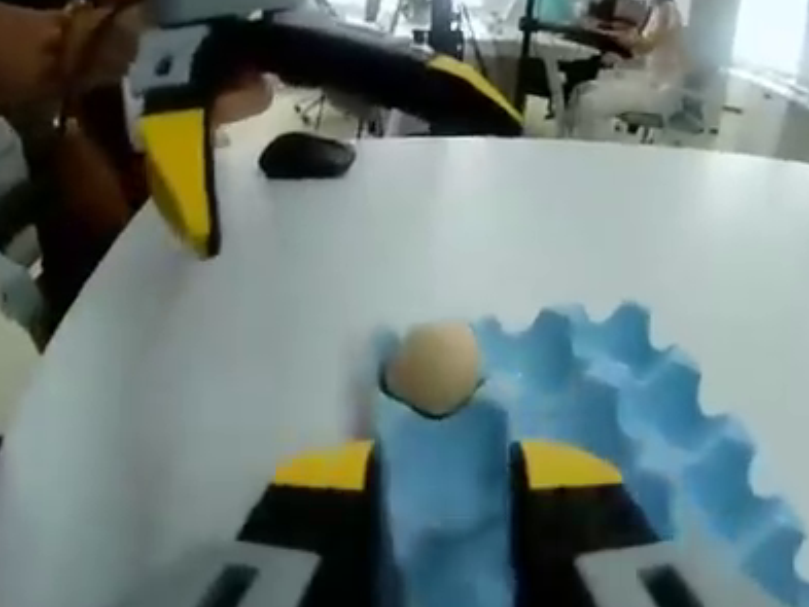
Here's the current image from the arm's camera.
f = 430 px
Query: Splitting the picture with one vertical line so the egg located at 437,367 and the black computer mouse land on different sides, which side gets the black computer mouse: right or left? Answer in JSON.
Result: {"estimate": "left"}
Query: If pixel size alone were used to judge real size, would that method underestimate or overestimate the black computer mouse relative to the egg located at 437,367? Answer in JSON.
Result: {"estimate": "underestimate"}
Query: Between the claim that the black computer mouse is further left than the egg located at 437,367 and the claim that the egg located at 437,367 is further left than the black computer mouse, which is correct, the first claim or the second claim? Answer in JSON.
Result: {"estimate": "the first claim"}
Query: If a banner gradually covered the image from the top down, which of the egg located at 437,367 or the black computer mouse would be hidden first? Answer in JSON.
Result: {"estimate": "the black computer mouse"}
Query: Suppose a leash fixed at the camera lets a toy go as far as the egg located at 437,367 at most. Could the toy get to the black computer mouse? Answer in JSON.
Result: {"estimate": "no"}
